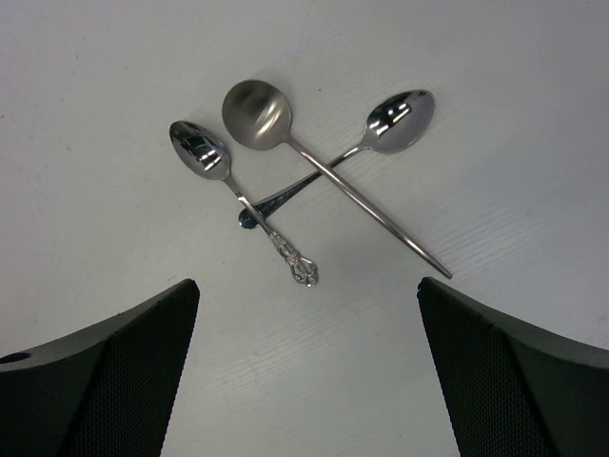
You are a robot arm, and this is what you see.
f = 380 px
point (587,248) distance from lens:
25.8 cm
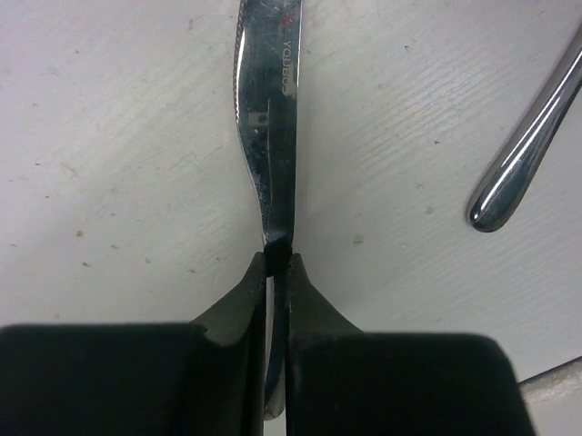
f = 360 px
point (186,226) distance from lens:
15.3 cm
